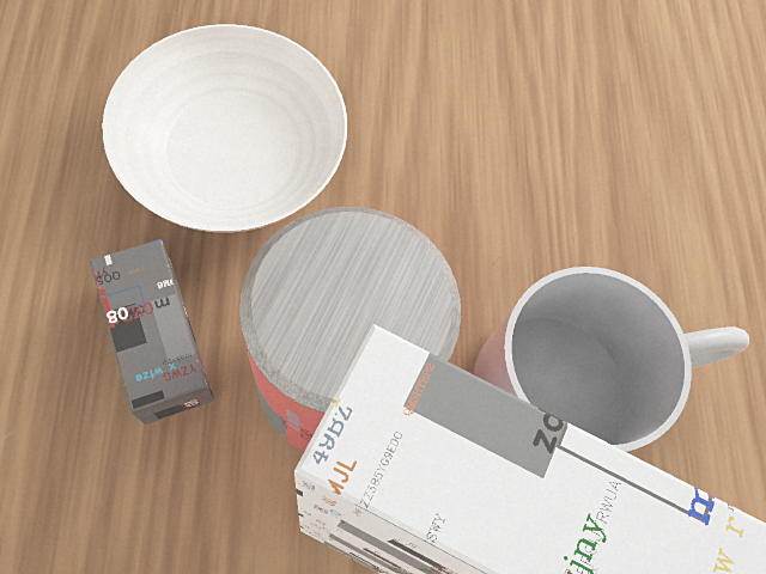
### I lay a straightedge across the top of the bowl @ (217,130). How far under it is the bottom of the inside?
approx. 0.025 metres

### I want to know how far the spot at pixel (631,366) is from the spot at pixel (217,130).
approx. 0.236 metres

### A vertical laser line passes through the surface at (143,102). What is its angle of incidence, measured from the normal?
approx. 43°

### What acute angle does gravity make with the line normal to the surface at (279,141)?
approx. 0°

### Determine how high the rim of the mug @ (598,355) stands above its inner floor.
approx. 0.060 metres

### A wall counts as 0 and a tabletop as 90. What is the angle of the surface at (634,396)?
approx. 1°

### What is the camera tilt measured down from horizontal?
approx. 69°

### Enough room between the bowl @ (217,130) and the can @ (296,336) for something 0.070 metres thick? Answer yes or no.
no

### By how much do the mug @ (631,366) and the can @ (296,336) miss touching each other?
approx. 0.026 metres

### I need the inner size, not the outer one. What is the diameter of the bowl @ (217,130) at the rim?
approx. 0.113 metres

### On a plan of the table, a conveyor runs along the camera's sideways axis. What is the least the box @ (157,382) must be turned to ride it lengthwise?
approx. 69°

